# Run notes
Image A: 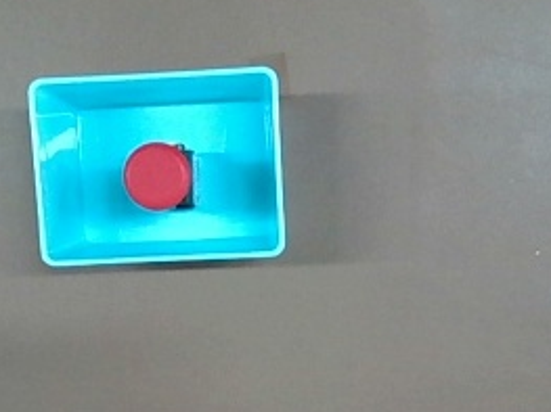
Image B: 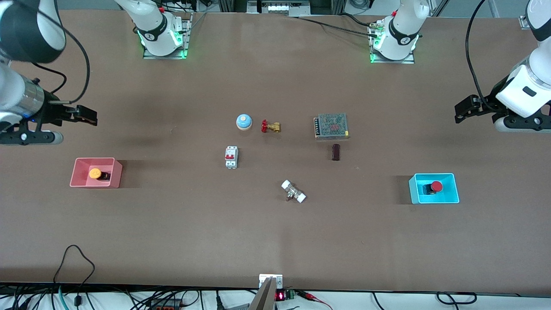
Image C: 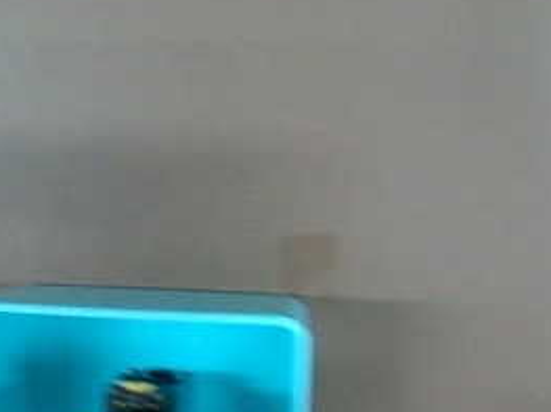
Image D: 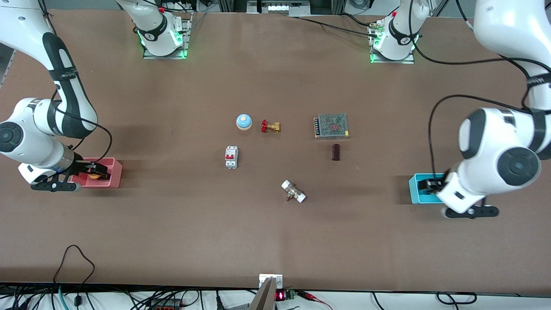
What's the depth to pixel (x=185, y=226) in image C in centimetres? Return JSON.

{"estimate_cm": 35.0}

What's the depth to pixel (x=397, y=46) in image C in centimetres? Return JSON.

{"estimate_cm": 33.3}

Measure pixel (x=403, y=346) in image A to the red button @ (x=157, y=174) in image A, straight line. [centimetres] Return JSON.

{"estimate_cm": 20.3}

